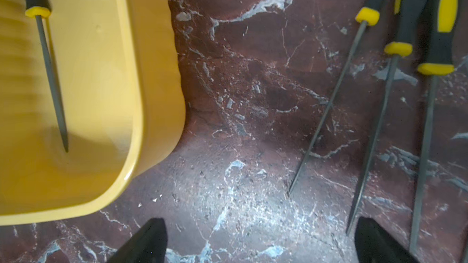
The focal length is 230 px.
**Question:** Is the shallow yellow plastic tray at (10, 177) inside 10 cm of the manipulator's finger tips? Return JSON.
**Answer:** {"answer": false}

